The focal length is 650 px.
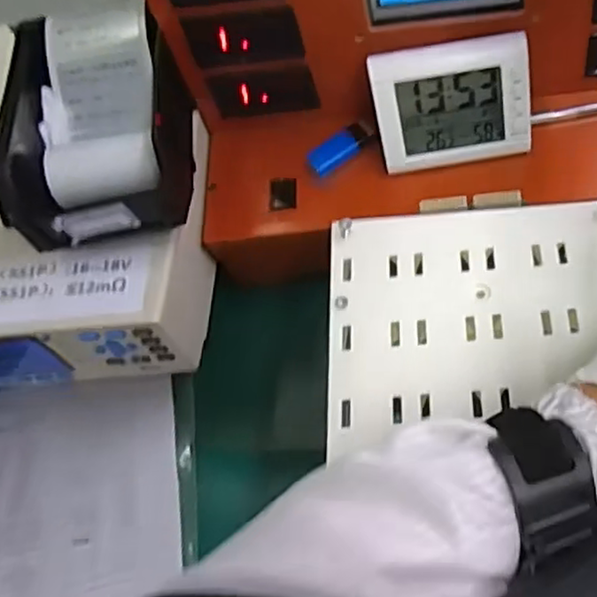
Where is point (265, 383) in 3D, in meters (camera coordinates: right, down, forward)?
(-0.021, 0.066, 0.545)

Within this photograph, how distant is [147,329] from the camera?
1.510 feet

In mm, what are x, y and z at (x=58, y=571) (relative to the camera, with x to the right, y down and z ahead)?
(-161, 190, 528)

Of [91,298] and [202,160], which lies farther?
[202,160]

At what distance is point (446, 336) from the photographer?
0.360 meters

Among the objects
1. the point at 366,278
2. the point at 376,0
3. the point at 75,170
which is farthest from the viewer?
the point at 75,170

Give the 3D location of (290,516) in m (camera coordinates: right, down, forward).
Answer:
(-0.001, 0.091, 0.291)

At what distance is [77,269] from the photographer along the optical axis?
1.585 feet

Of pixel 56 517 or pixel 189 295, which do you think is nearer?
pixel 189 295

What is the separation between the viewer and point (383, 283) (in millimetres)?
381

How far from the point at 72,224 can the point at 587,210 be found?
0.325 m

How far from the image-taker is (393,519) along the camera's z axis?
0.864 ft

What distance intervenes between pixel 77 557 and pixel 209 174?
29.6cm

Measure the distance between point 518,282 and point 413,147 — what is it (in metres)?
0.161

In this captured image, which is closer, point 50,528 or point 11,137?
point 11,137

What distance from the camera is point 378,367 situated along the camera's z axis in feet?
1.191

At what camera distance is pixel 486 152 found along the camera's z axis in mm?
469

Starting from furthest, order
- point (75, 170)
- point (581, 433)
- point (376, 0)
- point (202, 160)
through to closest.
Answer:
point (202, 160), point (75, 170), point (376, 0), point (581, 433)

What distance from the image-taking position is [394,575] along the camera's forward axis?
0.252 metres

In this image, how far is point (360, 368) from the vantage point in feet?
1.198

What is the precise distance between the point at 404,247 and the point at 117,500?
12.07 inches

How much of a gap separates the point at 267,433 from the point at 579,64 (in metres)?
0.374

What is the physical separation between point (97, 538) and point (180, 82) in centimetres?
34.1
